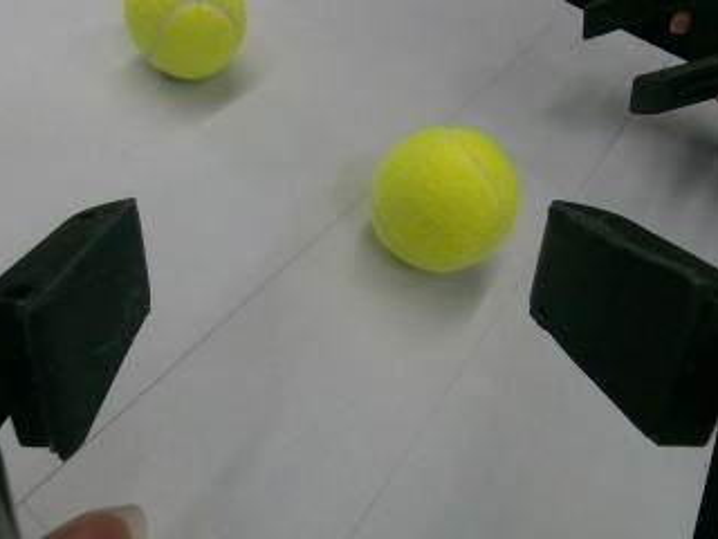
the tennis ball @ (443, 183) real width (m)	0.062
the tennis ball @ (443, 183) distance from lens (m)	0.199
